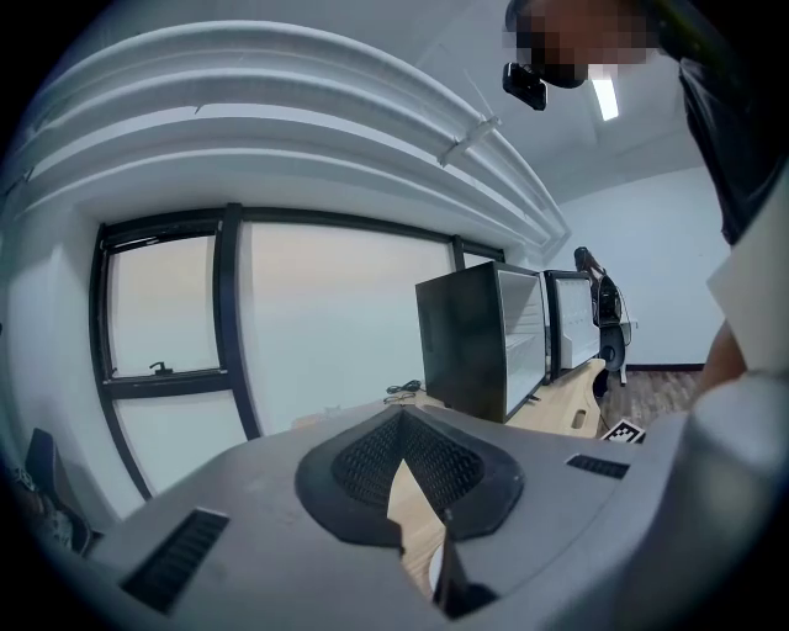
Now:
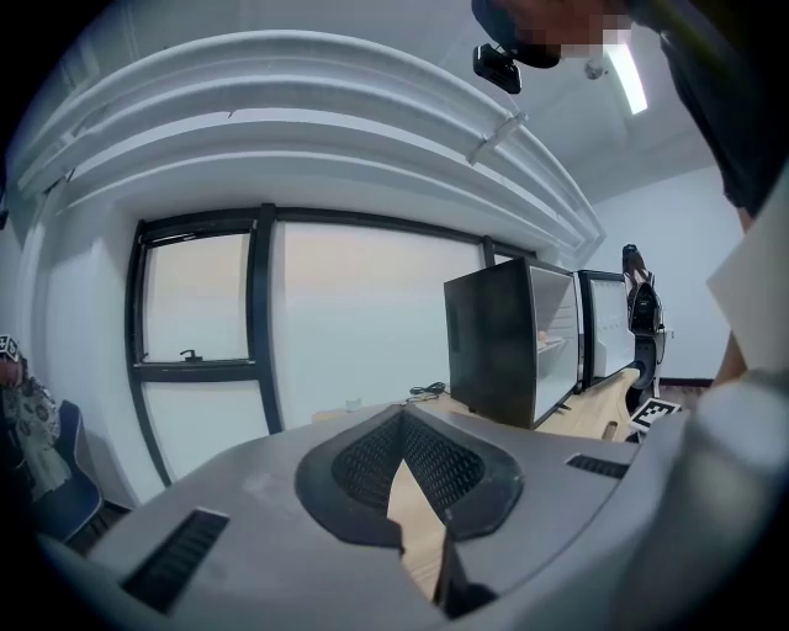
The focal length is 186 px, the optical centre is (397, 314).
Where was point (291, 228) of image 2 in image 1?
[258, 229]
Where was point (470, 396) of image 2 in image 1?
[445, 392]
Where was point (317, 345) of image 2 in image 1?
[290, 350]
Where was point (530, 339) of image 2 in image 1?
[500, 337]
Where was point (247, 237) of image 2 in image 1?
[212, 239]
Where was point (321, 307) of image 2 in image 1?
[292, 311]
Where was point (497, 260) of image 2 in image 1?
[466, 259]
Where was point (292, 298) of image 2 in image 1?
[262, 303]
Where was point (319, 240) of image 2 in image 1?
[288, 241]
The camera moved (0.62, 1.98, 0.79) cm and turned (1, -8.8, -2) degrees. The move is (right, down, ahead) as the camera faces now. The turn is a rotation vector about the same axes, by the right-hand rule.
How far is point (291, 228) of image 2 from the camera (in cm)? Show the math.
Same point in image 1: (258, 229)
Lens distortion: too large to triangulate
Depth by eye ≈ 95.2 cm
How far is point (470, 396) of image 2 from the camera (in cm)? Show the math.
Same point in image 1: (445, 392)
Lens distortion: small
Without the rotation = (445, 392) rotated by (-1, 8.8, 2) degrees = (474, 402)
Disparity in y = 402 - 396 = 6 px, too small to triangulate
Depth by eye ≈ 59.3 cm
